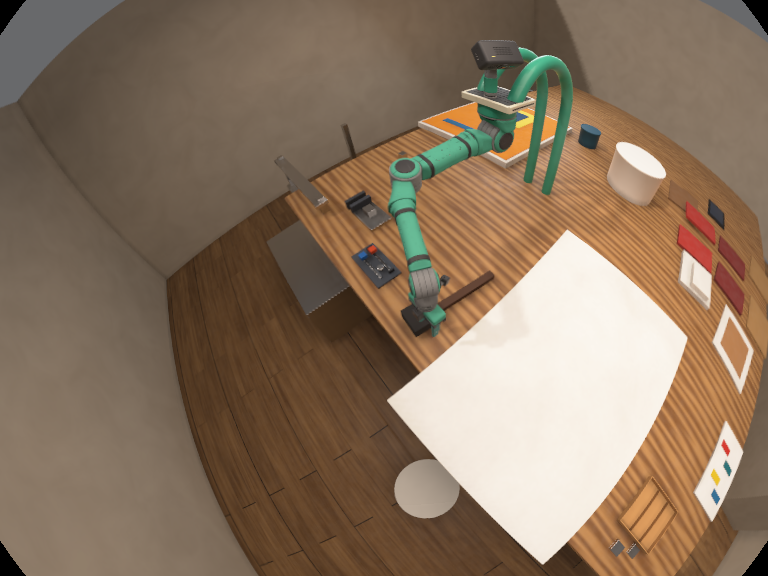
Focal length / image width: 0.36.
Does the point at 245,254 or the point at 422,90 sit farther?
the point at 422,90

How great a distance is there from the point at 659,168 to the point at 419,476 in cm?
238.6

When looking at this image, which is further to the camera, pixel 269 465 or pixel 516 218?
pixel 269 465

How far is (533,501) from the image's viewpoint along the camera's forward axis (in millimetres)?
649

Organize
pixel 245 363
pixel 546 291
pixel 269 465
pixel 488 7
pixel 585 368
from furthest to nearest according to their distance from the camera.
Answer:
pixel 488 7 > pixel 245 363 > pixel 269 465 > pixel 546 291 > pixel 585 368

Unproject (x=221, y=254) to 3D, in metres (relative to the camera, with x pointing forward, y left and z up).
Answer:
(2.711, 1.812, 0.374)

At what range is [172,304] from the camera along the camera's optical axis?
2.47m

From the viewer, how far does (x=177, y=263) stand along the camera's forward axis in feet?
8.89

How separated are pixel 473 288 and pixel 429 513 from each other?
1.14m

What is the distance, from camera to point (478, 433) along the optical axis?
0.83 meters

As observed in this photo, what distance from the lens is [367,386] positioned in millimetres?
1726

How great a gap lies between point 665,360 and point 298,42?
365.1cm

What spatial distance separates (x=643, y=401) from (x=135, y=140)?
3.95 meters

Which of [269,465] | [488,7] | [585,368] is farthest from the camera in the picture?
[488,7]

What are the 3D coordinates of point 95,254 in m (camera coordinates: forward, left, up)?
(1.489, 2.567, 0.298)

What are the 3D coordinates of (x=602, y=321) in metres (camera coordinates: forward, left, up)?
(0.931, -0.944, -0.145)

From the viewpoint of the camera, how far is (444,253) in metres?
1.27

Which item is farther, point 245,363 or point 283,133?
point 283,133

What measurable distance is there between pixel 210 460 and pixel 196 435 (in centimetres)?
25.7

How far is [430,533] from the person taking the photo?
3.777 feet

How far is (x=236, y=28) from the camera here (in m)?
1.45

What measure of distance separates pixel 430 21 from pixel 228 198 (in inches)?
130.99

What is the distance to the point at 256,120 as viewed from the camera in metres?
2.27
